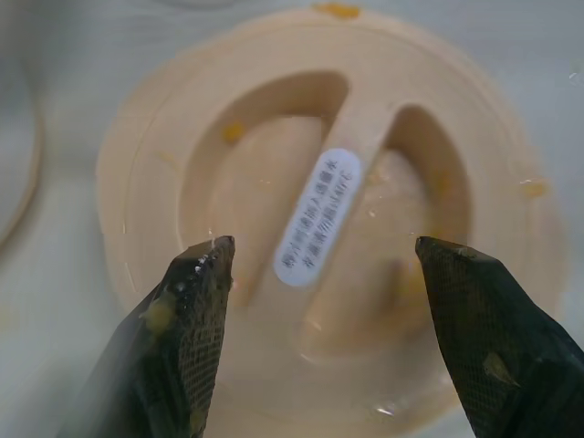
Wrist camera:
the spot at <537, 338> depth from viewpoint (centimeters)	6.0
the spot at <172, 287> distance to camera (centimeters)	6.9
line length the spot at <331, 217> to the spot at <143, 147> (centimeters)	6.0
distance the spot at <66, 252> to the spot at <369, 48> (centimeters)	12.2
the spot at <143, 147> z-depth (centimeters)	10.6
